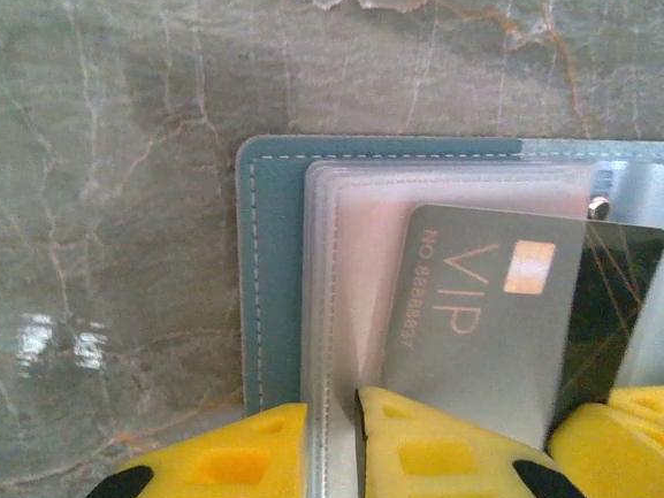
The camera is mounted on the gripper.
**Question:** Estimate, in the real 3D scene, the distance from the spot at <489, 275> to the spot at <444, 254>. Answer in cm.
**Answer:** 1.1 centimeters

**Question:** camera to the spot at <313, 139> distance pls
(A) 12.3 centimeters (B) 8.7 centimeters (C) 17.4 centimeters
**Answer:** B

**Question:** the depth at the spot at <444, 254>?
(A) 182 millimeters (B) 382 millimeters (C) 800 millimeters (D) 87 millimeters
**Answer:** D

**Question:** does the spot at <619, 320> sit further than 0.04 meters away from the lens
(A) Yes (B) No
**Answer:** A

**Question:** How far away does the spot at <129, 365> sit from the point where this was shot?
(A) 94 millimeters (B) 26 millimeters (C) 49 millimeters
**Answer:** A

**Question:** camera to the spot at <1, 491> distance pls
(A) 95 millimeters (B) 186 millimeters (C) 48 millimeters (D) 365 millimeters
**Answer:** A

